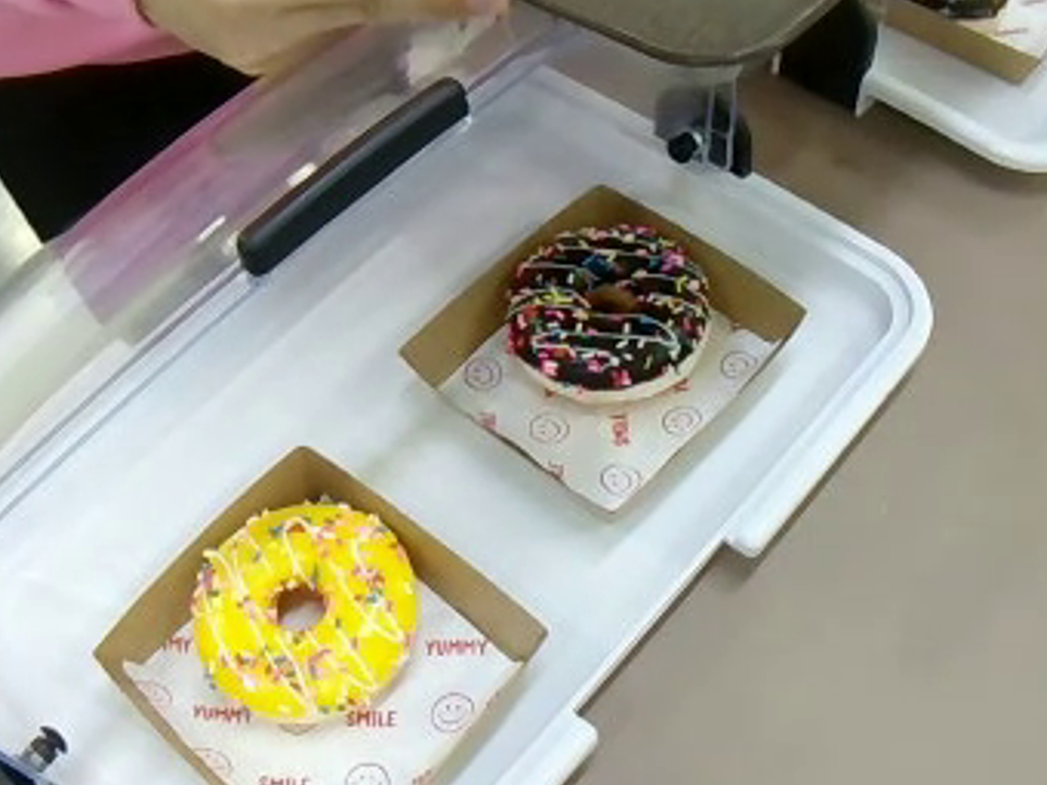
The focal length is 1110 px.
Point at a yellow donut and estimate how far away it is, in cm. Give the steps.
Pixel: (331, 555)
Edges: (194, 636), (414, 592)
Apparent size = sqrt((414 - 194)^2 + (636 - 592)^2) = 224 px
Real size ≈ 9.3 cm
Depth = focal length * real size / apparent size = 1110 * 9.3 / 224 = 46.1 cm
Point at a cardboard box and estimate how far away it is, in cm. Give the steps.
Pixel: (605, 450)
Edges: (503, 438), (701, 240)
Apparent size = sqrt((701 - 503)^2 + (438 - 240)^2) = 280 px
Real size ≈ 13.7 cm
Depth = focal length * real size / apparent size = 1110 * 13.7 / 280 = 54.3 cm
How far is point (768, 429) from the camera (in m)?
0.505
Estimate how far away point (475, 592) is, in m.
0.453
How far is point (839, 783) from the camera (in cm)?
43.7
